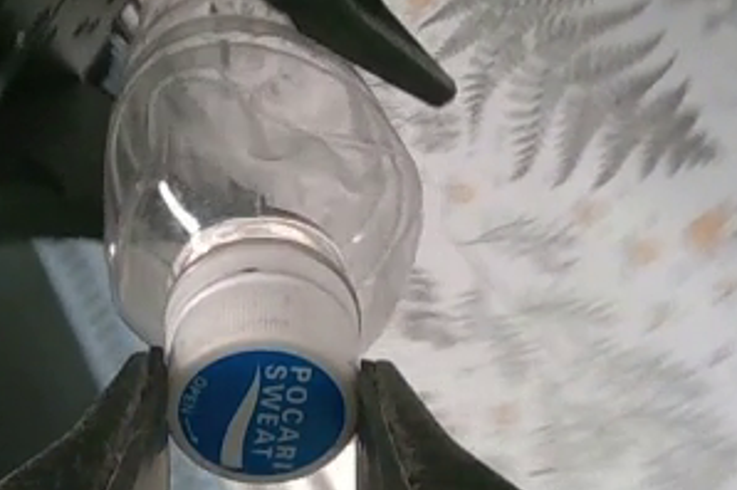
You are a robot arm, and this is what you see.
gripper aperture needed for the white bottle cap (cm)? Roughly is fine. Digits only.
3
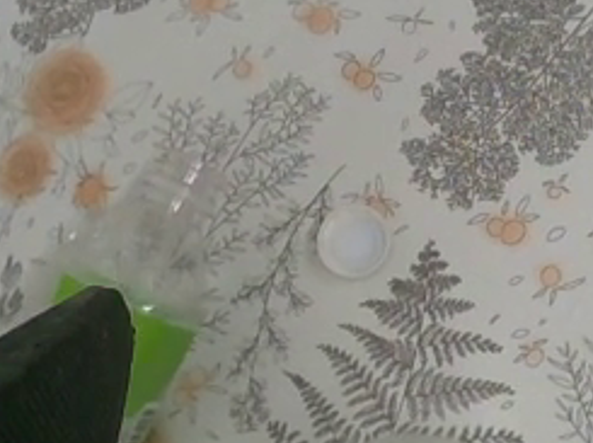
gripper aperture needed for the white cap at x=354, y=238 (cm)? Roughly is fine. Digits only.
3
